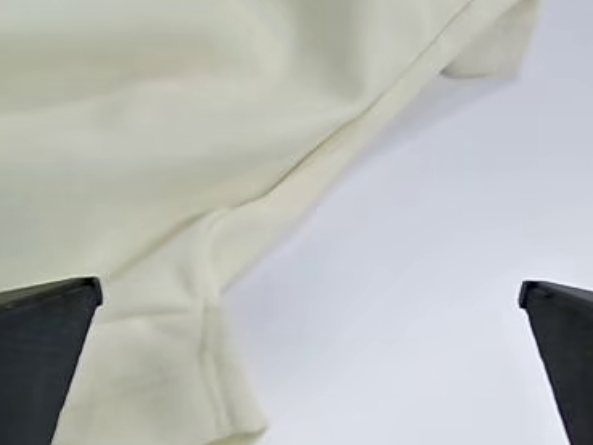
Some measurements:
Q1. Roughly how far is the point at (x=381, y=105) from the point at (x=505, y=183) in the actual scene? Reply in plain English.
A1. Measured point to point, the point at (x=381, y=105) and the point at (x=505, y=183) are 2.4 in apart.

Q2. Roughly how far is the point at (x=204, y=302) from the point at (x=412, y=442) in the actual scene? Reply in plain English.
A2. Measured point to point, the point at (x=204, y=302) and the point at (x=412, y=442) are 3.0 in apart.

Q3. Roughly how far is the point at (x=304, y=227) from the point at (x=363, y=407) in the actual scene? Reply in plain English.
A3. Measured point to point, the point at (x=304, y=227) and the point at (x=363, y=407) are 2.3 in apart.

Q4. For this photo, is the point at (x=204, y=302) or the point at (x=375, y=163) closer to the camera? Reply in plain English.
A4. Between the point at (x=375, y=163) and the point at (x=204, y=302), the nearer to the camera turns out to be the point at (x=204, y=302).

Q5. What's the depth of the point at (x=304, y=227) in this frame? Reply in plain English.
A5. The distance between the lens and the point at (x=304, y=227) is 6.1 in.

